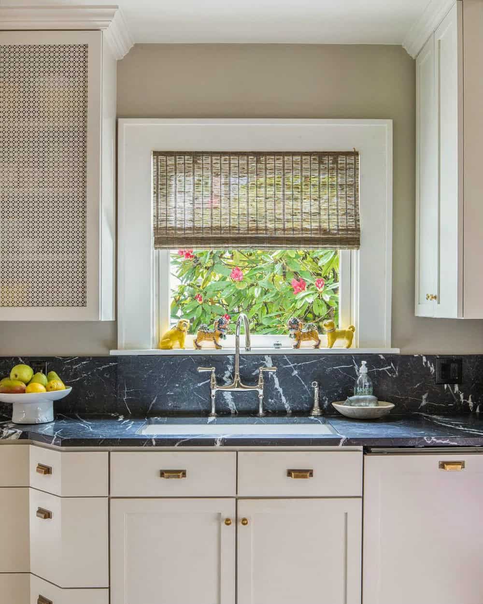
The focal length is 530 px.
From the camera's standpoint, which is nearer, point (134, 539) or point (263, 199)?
point (134, 539)

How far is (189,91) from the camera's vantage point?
2494 mm

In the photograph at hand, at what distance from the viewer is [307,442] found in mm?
1934

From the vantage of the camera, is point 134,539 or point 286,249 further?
point 286,249

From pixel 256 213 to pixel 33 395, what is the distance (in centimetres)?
125

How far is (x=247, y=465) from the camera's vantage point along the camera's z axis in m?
1.93

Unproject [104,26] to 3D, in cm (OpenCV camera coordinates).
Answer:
(-57, -114, 221)

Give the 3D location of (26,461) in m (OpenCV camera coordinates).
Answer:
(-0.82, 0.61, 2.03)

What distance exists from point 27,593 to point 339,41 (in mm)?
2677

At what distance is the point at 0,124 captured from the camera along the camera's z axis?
7.26 feet

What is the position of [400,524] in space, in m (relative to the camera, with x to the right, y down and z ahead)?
(0.58, 0.81, 1.93)

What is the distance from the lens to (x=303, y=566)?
1.93 m

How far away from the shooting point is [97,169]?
2209mm

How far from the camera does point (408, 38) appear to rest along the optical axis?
7.91ft

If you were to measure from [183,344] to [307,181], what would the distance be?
96 centimetres

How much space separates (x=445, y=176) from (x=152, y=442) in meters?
1.54

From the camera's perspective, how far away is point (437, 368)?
2.48m

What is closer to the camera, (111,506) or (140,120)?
(111,506)

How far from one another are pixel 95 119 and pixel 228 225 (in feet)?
2.39

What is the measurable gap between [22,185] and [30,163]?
0.10m

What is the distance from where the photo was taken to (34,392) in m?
2.15
